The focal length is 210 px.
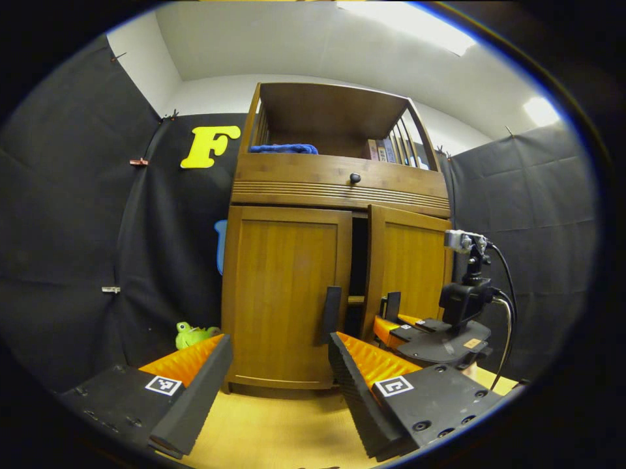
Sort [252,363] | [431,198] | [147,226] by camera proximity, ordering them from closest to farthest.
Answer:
[252,363]
[431,198]
[147,226]

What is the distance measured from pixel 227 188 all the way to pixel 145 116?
0.772 metres

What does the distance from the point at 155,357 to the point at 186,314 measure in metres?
0.359

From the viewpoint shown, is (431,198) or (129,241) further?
(129,241)

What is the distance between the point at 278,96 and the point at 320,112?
203 millimetres

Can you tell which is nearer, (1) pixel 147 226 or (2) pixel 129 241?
(2) pixel 129 241

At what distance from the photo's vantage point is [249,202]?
0.453 meters

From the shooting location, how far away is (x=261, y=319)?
1.387 ft

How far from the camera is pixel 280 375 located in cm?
41.6

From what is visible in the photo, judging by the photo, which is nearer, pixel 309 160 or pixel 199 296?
pixel 309 160

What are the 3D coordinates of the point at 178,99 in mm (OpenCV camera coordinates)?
(-931, -1168, 990)

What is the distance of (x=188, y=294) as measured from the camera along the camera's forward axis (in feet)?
2.599

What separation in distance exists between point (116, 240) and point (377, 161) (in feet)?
3.572

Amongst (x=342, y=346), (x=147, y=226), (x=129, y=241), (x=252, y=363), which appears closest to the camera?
(x=342, y=346)

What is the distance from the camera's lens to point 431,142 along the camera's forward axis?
56.5 centimetres

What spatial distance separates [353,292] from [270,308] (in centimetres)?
19.4

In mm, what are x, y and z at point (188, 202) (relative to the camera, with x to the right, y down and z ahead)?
(-577, -178, 845)

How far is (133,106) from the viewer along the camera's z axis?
0.574m

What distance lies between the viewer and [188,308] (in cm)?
78.4

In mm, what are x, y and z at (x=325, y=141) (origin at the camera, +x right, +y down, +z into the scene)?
(75, -520, 944)

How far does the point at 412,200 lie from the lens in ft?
1.593

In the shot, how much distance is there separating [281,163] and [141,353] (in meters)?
1.144

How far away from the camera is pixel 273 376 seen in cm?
41.5
